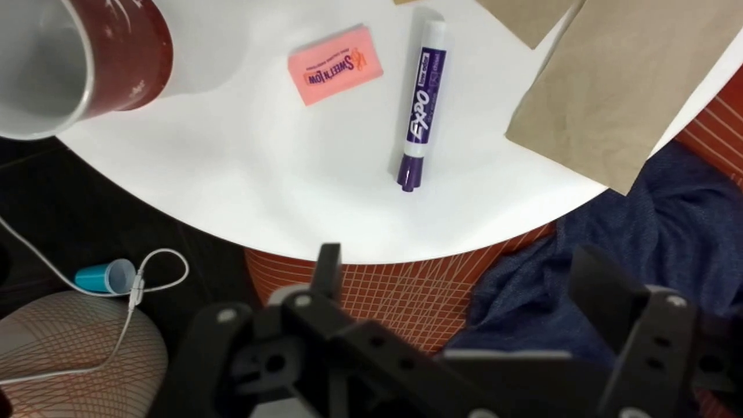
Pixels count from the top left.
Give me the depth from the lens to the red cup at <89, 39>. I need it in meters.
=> 0.208 meters
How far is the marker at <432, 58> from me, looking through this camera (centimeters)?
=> 28.8 centimeters
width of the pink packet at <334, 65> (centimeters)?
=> 3.5 centimeters
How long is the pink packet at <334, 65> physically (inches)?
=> 2.4 inches
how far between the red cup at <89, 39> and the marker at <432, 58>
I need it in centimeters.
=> 19.6 centimeters
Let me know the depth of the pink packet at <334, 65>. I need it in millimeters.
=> 299 millimeters
